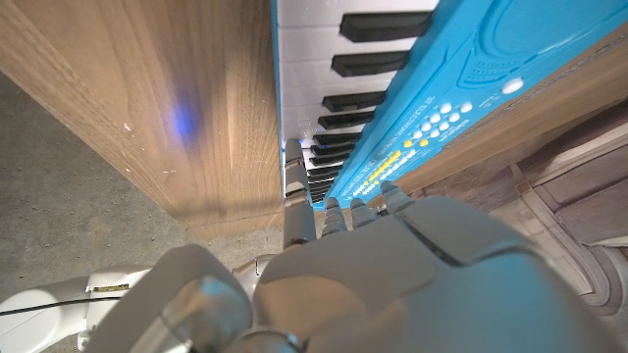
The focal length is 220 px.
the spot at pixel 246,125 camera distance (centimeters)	19.6
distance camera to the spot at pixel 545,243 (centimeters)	45.1
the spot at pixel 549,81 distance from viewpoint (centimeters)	25.2
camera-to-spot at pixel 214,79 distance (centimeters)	14.4
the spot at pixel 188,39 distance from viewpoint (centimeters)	11.6
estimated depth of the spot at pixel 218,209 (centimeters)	42.4
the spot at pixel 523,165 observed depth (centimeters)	47.7
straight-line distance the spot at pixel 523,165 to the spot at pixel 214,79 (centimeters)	62.4
